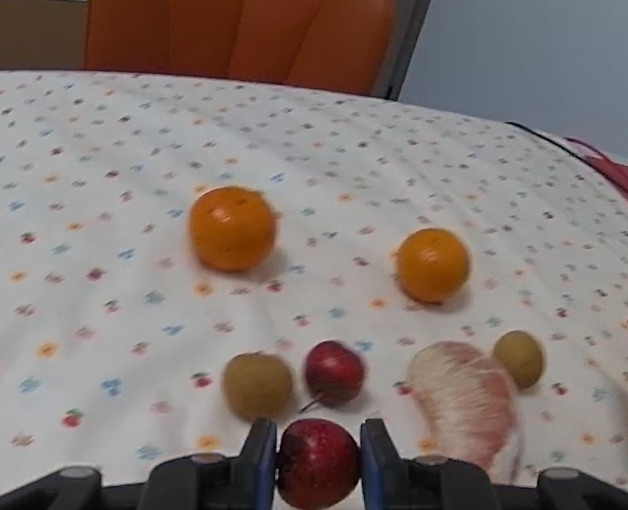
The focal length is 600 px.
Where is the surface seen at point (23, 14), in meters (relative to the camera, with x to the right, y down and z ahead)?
(-0.833, -0.703, 1.473)

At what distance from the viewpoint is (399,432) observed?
0.237 m

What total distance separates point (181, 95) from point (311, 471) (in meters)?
0.383

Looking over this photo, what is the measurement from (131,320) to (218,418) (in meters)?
0.063

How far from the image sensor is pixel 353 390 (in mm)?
235

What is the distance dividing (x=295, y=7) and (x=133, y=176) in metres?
0.690

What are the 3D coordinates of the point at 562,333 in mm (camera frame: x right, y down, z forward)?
(142, 43, 317)

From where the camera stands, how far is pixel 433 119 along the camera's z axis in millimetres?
551

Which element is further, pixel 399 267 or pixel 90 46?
pixel 90 46

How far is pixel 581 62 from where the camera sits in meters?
1.223

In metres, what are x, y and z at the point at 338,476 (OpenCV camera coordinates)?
(0.006, 0.053, 0.137)

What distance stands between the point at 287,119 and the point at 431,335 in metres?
0.239

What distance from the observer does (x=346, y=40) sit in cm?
91.1

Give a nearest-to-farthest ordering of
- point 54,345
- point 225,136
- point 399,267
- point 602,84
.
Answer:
point 54,345
point 399,267
point 225,136
point 602,84

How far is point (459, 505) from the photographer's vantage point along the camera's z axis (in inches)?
3.37

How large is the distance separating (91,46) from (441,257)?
747mm

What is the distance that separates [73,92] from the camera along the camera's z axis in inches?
16.68

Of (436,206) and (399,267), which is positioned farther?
(436,206)

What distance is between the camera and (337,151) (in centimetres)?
43.9

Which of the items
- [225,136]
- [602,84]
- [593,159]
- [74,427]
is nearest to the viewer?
[74,427]

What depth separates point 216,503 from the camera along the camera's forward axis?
9.9cm

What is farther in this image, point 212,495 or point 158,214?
point 158,214

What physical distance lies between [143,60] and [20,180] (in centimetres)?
64.9
